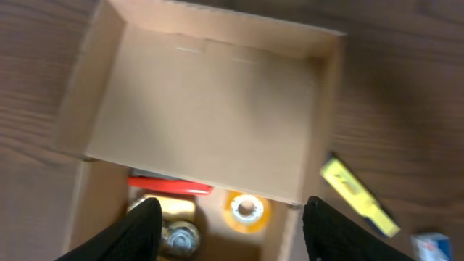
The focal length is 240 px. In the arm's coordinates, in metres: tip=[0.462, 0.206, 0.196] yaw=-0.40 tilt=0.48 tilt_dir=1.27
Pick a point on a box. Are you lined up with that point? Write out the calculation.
Box: pixel (199, 102)
Spot straight below the gripper: (236, 177)
Error right in the image ≈ -0.034 m
Error up in the image ≈ 0.064 m
Image right, in the arm's axes = (cos(yaw), sin(yaw)) = (cos(-0.40), sin(-0.40)) = (0.921, -0.389)
Image up, in the arm's axes = (-sin(yaw), cos(yaw)) = (0.389, 0.921)
Move = error right × image right + error up × image up = -0.034 × (0.921, -0.389) + 0.064 × (0.389, 0.921) = (-0.006, 0.072) m
New position = tip + move = (0.462, 0.206) + (-0.006, 0.072) = (0.456, 0.278) m
Length of the move = √((-0.006)² + 0.072²) = 0.072 m
Lined up (within 0.02 m)? 0.072 ≥ 0.02, so no
